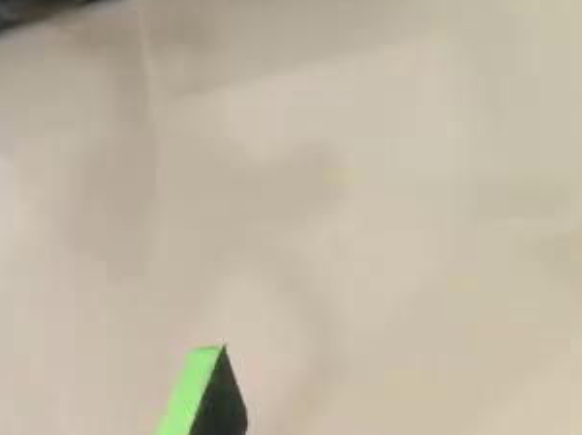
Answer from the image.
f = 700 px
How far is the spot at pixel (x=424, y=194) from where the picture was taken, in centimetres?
45.7 centimetres
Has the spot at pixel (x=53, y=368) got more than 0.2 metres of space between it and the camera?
yes
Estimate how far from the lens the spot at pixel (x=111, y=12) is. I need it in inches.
16.2 inches
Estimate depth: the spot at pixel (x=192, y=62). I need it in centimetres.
42.4 centimetres
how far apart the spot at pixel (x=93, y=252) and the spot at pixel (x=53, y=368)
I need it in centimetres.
8.4 centimetres
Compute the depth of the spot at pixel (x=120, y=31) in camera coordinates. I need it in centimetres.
41.5 centimetres
